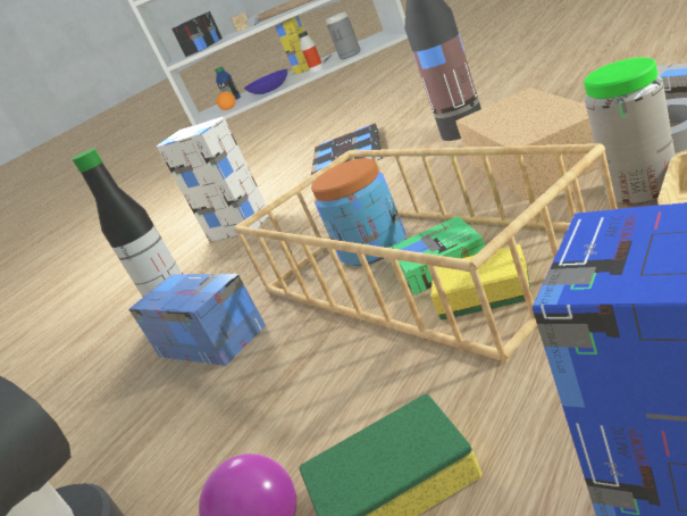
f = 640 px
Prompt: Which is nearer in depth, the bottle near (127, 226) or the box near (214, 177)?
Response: The bottle, I think.

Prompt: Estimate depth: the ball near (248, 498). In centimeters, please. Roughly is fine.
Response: 41 centimeters.

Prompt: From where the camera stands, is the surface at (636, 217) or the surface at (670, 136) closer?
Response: I'd say the surface at (636, 217).

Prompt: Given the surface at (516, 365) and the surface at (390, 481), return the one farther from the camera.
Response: The surface at (516, 365), I'd say.

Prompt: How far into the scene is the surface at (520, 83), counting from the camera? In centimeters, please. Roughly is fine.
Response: Around 116 centimeters.

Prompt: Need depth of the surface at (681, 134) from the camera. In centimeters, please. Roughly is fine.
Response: That's 70 centimeters.

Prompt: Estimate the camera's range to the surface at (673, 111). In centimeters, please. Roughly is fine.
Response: Maybe 77 centimeters.

